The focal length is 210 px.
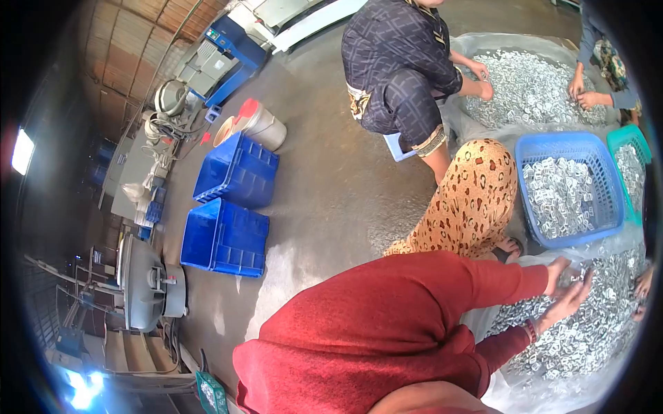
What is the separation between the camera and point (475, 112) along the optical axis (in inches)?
25.49

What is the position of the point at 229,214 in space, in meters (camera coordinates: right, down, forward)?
(-0.606, 0.018, 1.096)

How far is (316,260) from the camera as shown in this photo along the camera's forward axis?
3.407 feet

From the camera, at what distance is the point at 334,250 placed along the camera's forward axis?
1.00m

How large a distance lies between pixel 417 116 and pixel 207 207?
50.80 inches

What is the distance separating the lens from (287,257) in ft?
3.79

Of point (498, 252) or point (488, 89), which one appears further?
point (488, 89)

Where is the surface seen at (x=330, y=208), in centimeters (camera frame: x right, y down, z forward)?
(-3.1, -1.1, 109.5)

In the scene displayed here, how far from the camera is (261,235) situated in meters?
1.29

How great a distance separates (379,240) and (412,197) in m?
0.24

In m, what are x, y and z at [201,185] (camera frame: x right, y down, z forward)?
(-1.131, -0.211, 1.519)

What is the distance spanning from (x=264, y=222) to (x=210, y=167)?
0.83 m

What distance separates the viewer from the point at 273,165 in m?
1.43

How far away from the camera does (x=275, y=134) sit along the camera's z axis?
1.46 metres

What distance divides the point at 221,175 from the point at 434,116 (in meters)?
1.76

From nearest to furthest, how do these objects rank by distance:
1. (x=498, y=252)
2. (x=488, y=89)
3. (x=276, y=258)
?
(x=498, y=252), (x=488, y=89), (x=276, y=258)

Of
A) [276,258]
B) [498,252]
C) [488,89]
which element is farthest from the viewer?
[276,258]

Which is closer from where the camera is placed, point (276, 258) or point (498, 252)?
point (498, 252)

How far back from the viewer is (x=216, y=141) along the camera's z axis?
1600 mm

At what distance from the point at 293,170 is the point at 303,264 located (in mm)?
618

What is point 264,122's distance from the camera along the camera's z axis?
1.36 metres

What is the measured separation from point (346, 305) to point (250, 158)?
1.35 meters
